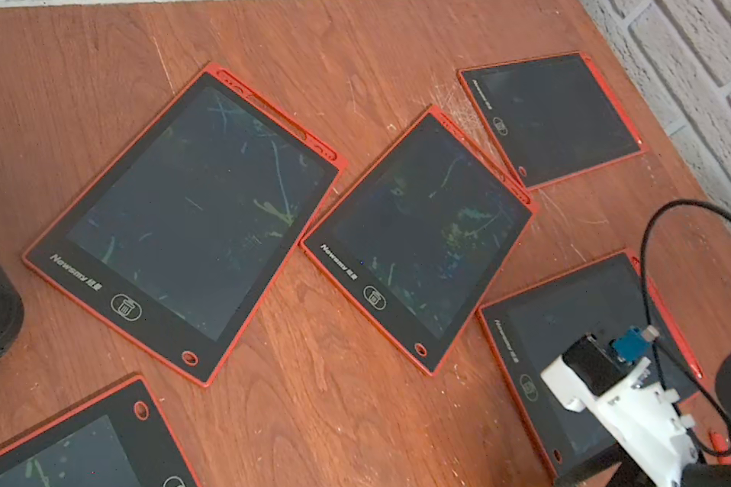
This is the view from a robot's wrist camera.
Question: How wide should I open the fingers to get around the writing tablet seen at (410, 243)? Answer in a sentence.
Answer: The physical width of the writing tablet seen at (410, 243) comes out to 0.141 m.

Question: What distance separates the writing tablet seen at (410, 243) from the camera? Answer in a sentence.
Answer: The distance between the lens and the writing tablet seen at (410, 243) is 0.440 m.

